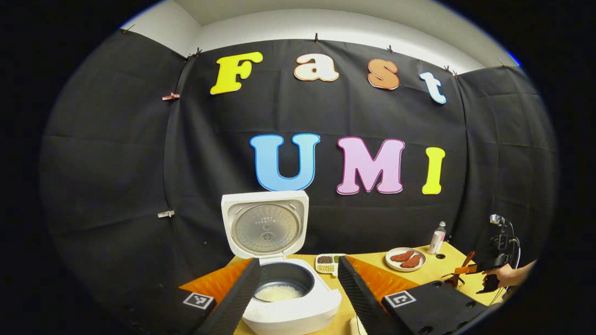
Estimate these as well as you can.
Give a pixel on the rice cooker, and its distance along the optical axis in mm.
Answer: (294, 303), 247 mm
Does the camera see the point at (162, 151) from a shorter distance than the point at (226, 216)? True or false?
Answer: False.
